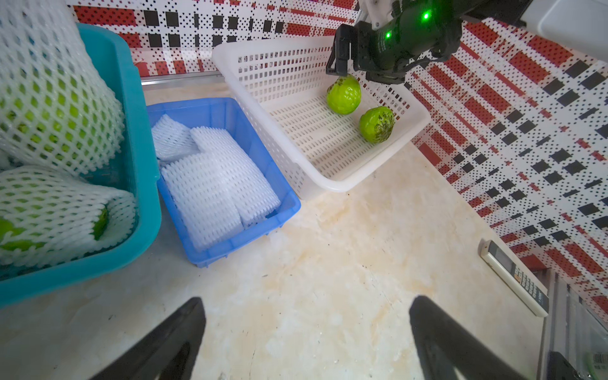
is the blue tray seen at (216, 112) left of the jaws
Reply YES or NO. YES
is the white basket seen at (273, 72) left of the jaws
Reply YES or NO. YES
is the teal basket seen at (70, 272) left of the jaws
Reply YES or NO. YES
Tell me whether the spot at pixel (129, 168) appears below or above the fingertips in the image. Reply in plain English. In the image, the spot at pixel (129, 168) is above the fingertips.
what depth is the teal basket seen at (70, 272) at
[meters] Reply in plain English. The photo places the teal basket seen at (70, 272) at a depth of 0.129 meters.
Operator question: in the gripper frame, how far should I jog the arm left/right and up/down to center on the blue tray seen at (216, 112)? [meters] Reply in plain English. In gripper coordinates, pointing the fingers straight at the blue tray seen at (216, 112) calls for a shift of 0.134 meters to the left and 0.038 meters up.
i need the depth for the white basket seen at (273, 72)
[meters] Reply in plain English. The camera's distance to the white basket seen at (273, 72) comes out to 0.388 meters.
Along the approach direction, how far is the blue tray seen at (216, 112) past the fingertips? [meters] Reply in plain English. Measured along the approach axis, the fingertips are short of the blue tray seen at (216, 112) by 0.265 meters.
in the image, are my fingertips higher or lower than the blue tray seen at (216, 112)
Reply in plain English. In the image, the fingertips appear lower than the blue tray seen at (216, 112).
